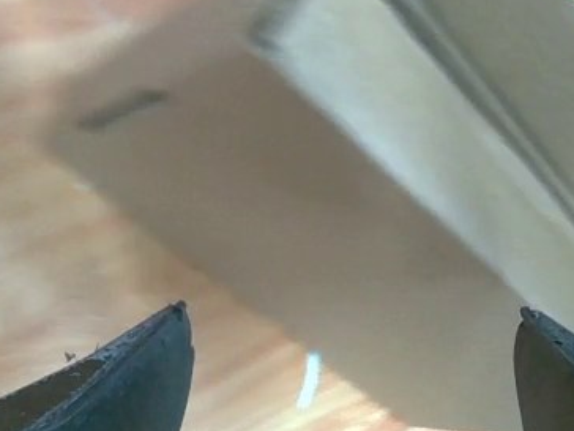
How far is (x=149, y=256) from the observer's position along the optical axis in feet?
0.807

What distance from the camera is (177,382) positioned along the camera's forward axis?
140mm

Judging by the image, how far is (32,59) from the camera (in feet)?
0.754

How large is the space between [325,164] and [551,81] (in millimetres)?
50

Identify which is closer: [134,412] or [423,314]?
[134,412]

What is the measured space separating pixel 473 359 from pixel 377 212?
70 millimetres

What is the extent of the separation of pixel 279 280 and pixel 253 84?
3.86 inches

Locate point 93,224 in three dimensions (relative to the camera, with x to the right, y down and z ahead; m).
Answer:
(-0.064, 0.003, 0.236)

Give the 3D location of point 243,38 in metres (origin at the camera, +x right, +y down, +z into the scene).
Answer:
(-0.007, -0.031, 0.123)

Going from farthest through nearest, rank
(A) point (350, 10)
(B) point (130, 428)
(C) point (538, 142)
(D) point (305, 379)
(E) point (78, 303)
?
(D) point (305, 379)
(E) point (78, 303)
(C) point (538, 142)
(A) point (350, 10)
(B) point (130, 428)

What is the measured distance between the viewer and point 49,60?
0.233 m

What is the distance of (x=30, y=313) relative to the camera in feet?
0.724

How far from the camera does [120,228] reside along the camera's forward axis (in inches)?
9.48

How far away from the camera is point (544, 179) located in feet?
0.527

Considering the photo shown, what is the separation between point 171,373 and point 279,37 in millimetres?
66

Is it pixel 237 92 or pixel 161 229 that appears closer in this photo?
pixel 237 92

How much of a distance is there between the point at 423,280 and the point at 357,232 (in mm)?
22

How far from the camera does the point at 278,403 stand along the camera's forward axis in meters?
0.272

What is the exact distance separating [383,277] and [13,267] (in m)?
0.117

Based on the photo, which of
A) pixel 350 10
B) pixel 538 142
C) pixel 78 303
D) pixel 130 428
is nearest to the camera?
pixel 130 428

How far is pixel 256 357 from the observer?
10.55 inches

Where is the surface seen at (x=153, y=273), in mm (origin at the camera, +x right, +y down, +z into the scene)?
(-46, 21, 246)

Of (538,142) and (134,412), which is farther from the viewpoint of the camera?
(538,142)
